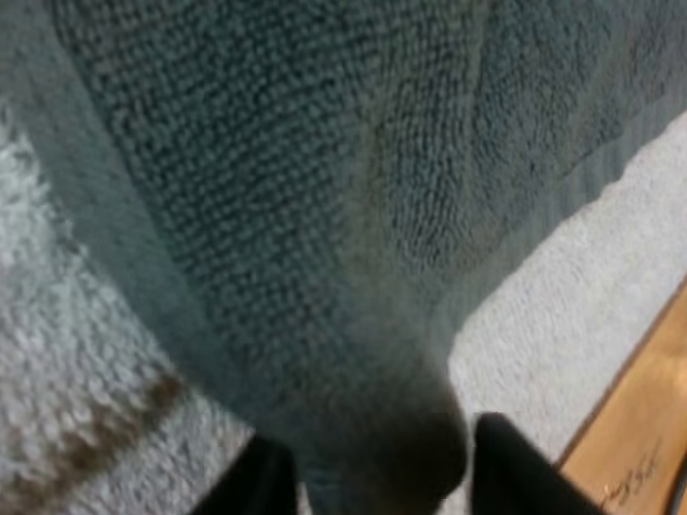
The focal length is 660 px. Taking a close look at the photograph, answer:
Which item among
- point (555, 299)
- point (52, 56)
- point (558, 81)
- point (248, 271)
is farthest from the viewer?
point (555, 299)

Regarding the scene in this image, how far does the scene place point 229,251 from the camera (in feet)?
0.292

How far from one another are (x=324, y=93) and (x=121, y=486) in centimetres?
6.3

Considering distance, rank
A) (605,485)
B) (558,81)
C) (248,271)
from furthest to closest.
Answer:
(605,485), (558,81), (248,271)

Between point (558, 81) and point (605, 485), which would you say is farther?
point (605, 485)

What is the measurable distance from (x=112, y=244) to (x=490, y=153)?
0.078 m

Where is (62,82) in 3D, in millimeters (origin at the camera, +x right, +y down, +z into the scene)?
(-30, -19, 71)

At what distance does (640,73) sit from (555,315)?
6.7cm

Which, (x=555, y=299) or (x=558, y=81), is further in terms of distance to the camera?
(x=555, y=299)

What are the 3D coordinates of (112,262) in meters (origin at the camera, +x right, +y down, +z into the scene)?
(-0.028, 0.001, 0.081)

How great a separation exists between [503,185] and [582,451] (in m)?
0.136

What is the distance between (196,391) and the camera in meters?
0.095

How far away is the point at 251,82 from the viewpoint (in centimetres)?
8.6

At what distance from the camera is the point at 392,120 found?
0.352ft

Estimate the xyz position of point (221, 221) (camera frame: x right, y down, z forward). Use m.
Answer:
(-0.016, -0.005, 0.087)

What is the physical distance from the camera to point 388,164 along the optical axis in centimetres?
11.0

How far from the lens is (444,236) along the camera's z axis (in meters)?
0.127

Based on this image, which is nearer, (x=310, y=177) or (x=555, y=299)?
(x=310, y=177)

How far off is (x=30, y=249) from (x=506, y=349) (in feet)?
0.404

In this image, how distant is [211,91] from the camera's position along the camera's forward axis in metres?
0.082

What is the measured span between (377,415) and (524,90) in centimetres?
7.2

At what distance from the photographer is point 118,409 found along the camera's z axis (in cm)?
9.2

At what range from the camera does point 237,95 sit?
8.5 cm
